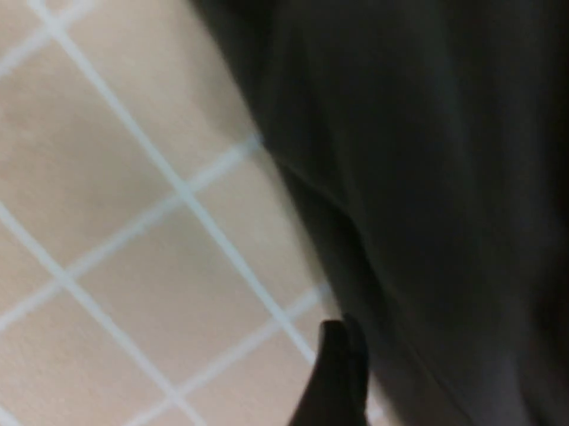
- What's the depth to the spot at (x=211, y=202)? I need it in inches. Round it. Return JSON.
- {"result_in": 6}
- How far from the camera would you say the spot at (x=451, y=364) is? I need it in inches. Round it. Return JSON.
- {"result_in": 7}
- Find out if the spot at (x=211, y=78) is farther than 10 inches from the camera
Return JSON.
- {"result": false}
- quick q: the spot at (x=69, y=238) farther from cam than the spot at (x=403, y=403)? Return JSON.
- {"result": false}
- Now find how far the spot at (x=403, y=403) is from the spot at (x=69, y=238). I need it in inches. Round it. Return JSON.
- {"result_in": 5}
